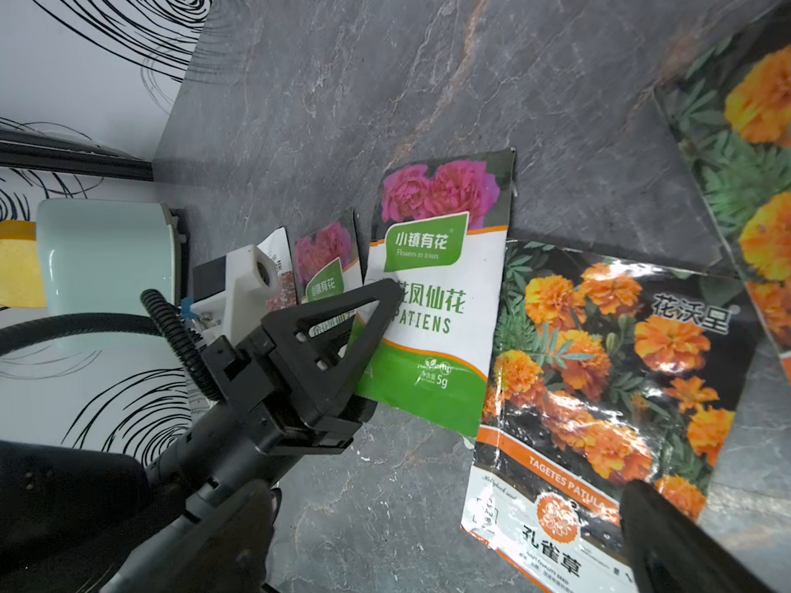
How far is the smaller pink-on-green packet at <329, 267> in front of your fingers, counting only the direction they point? Roughly 0.226 m ahead of the tips.
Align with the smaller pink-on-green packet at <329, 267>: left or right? My answer: left.
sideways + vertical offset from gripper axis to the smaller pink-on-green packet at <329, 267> Move the gripper 0.106 m left and 0.035 m down.
